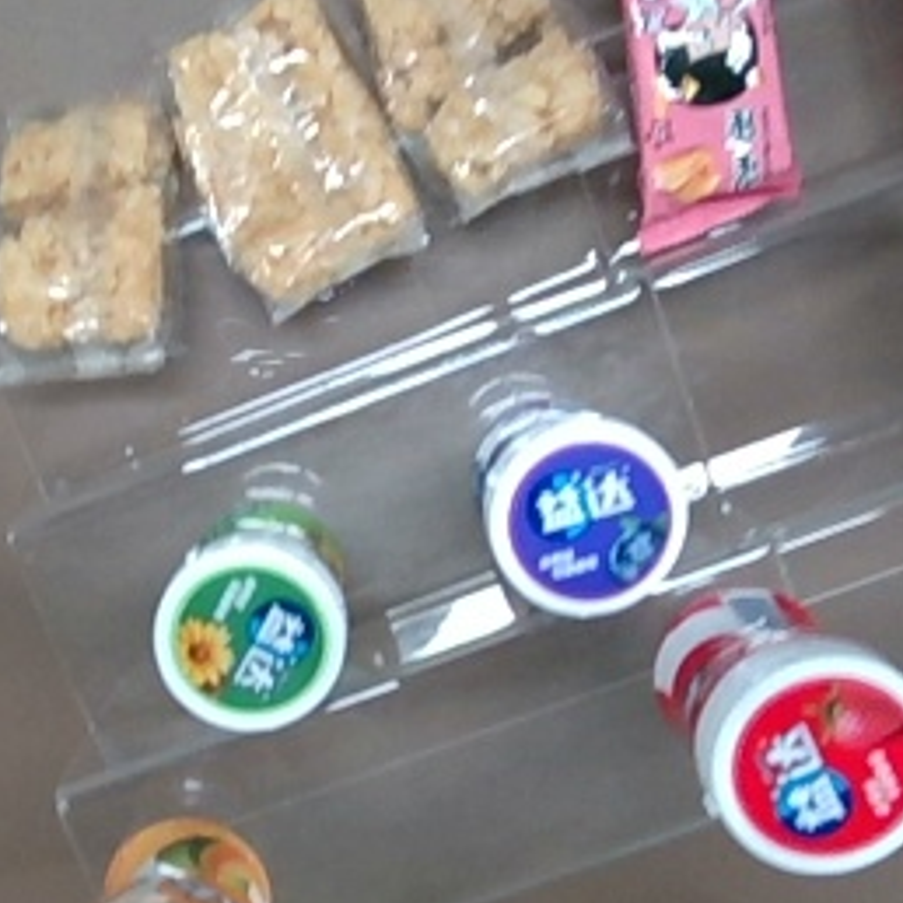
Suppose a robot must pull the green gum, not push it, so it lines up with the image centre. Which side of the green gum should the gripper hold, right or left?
right
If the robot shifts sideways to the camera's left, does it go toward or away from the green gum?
toward
